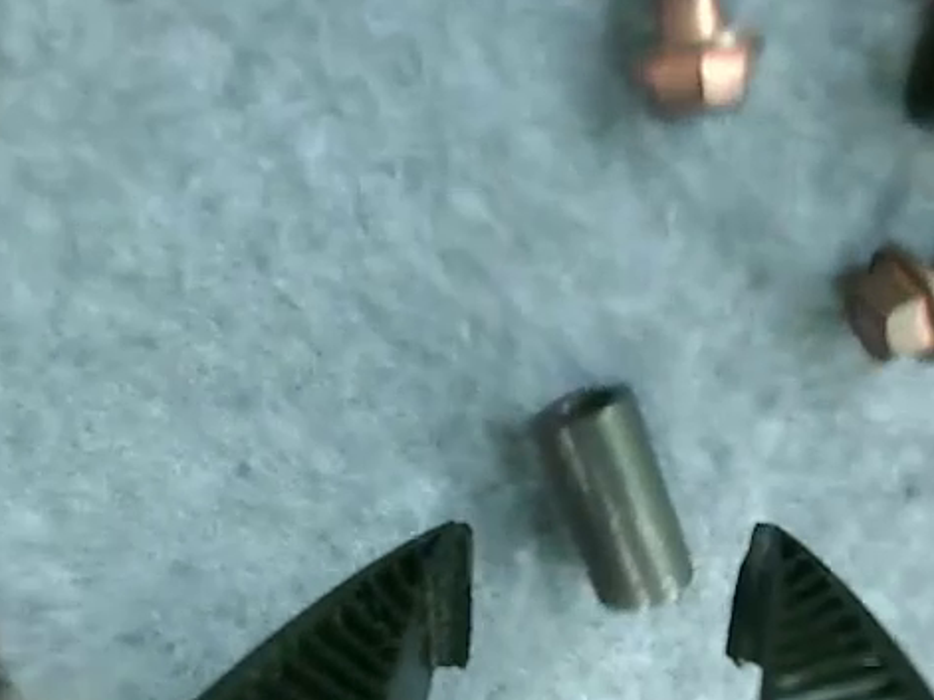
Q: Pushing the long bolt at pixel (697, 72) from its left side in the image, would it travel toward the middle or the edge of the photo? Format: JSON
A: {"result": "the edge"}
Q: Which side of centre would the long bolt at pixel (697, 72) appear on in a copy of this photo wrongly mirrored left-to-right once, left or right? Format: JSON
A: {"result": "left"}
